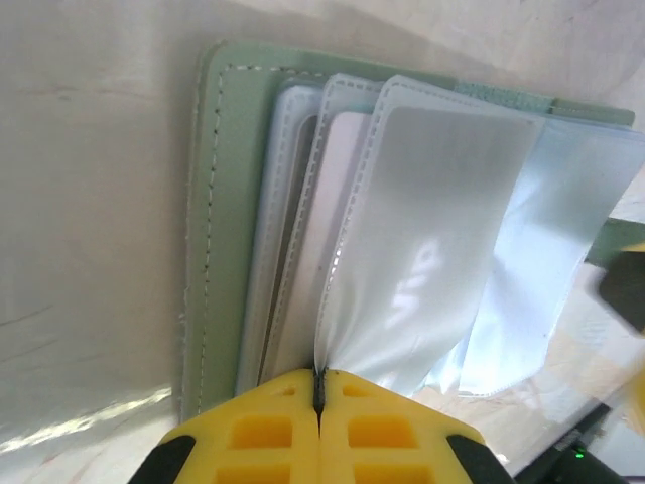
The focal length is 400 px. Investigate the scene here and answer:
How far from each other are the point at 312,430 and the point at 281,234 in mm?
35

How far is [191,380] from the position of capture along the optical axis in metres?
0.084

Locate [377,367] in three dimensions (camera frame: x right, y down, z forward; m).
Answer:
(0.016, 0.033, 0.107)

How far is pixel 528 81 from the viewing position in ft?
0.351

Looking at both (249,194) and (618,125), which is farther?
(618,125)

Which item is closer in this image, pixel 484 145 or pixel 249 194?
pixel 249 194

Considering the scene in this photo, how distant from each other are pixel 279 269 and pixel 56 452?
0.055 m

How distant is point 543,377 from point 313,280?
239mm

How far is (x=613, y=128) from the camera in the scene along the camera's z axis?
13.7 centimetres

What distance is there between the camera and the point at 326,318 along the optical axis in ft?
0.290

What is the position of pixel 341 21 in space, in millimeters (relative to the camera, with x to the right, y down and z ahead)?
(4, -39, 69)

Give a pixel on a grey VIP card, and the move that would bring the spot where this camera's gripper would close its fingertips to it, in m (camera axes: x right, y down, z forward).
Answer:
(443, 223), offset (0.030, -0.040, 0.004)

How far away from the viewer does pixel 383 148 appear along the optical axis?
0.255 feet

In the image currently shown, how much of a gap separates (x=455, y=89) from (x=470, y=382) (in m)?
0.115

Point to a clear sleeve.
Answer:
(348,338)

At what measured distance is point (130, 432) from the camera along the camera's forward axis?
0.084 meters

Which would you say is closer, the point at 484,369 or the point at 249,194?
the point at 249,194

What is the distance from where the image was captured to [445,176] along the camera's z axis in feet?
0.295

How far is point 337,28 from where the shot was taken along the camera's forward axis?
70 mm
